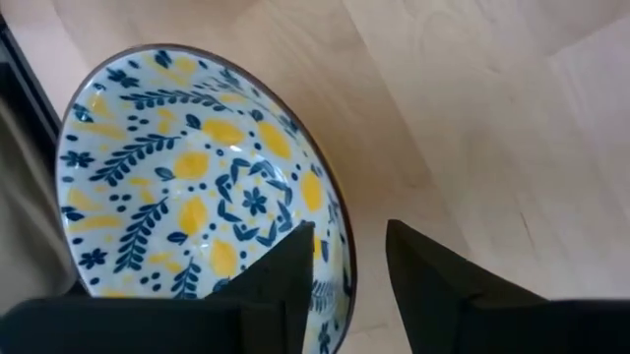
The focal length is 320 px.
Relative to where the hand is now, is the bowl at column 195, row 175 left or right? left
wrist camera vertical offset from the gripper axis to the bowl
Give it in cm. Just the number. Positive means up. 0.6
How far away along the pointing direction is the bowl from the gripper fingertips in cm? Just the number. 3.9
